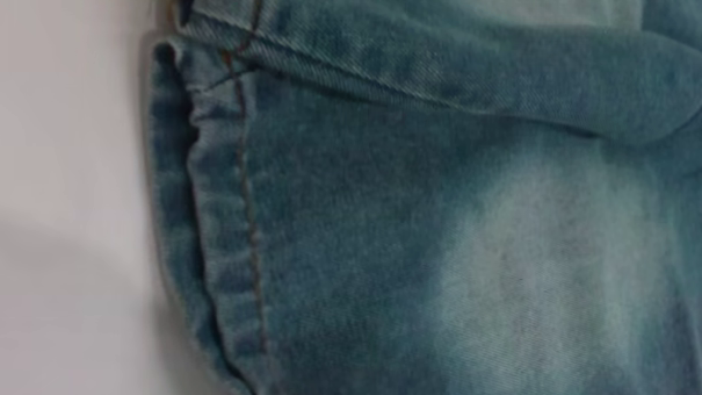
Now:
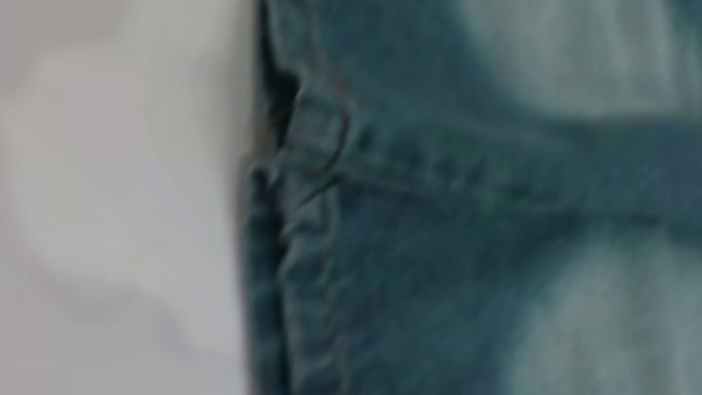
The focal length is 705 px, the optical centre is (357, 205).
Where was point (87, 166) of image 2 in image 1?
out of view
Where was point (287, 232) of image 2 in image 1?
[196, 117]
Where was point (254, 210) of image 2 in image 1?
[160, 92]
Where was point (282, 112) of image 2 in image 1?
out of view
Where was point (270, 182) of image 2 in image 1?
[177, 62]
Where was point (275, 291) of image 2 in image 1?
[186, 181]
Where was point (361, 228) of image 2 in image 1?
[282, 121]
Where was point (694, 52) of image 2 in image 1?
out of view
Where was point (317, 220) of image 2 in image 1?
[231, 106]
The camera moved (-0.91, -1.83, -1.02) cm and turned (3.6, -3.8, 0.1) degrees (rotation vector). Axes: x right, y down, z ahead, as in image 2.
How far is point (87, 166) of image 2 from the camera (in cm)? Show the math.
Match in image 1: out of view, so can't triangulate
Depth by eye: about 17.2 cm
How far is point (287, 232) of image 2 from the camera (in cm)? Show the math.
Match in image 1: (196, 117)
Lens distortion: small
With the camera's turn undone = (196, 117) rotated by (-3.6, 3.8, -0.1) degrees = (245, 163)
Parallax in y = 163 - 232 = -69 px
Pixels from centre = 163 - 205 = -42 px
Depth = (focal length * move down - pixels from centre * move ahead) / parallax = (705 * (-1.83) - (-42) * (-1.02)) / (-69) = (-1290.15 - 42.84) / (-69) = -1332.99 / (-69) = 19.3 cm
